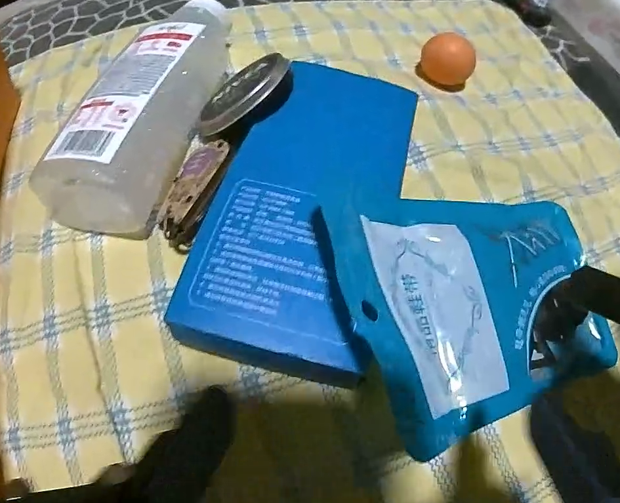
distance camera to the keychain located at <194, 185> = 17.8 centimetres
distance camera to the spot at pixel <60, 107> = 21.5 centimetres
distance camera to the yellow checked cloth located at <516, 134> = 23.8 centimetres
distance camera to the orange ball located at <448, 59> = 23.6 centimetres
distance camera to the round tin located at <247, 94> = 18.1 centimetres
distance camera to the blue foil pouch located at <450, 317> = 15.0 centimetres
